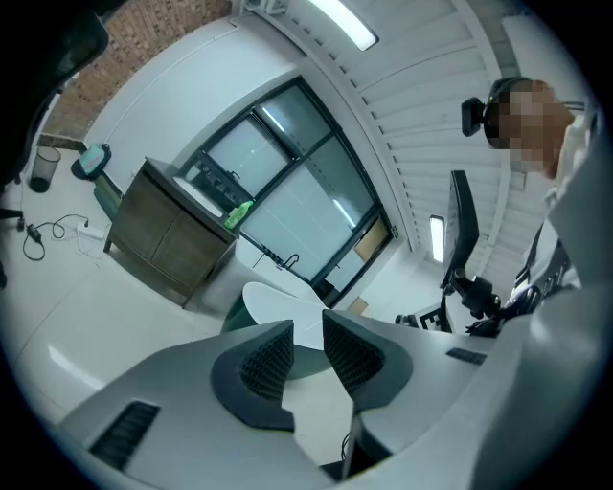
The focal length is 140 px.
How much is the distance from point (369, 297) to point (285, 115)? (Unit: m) 3.57 m
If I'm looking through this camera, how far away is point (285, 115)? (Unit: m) 1.50 m
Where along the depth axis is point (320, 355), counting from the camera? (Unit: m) 0.85 m
